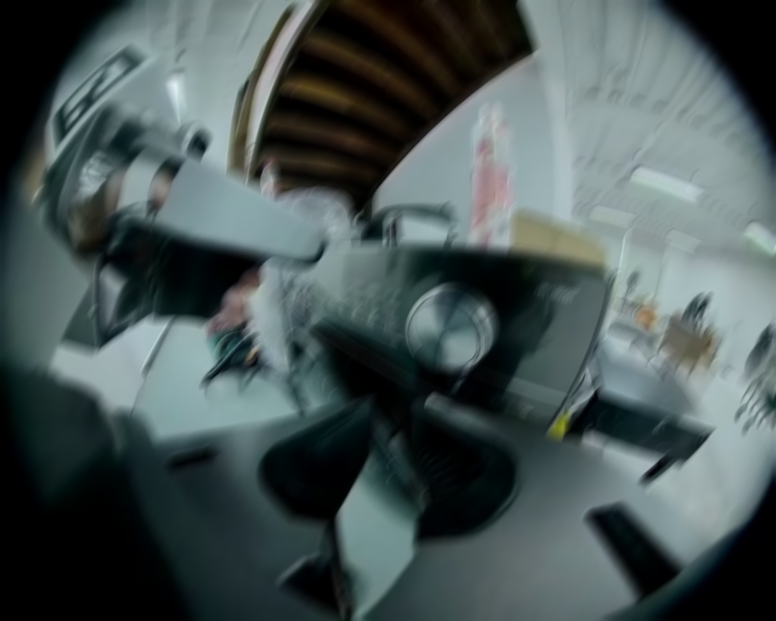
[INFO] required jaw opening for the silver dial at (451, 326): 2.5 inches
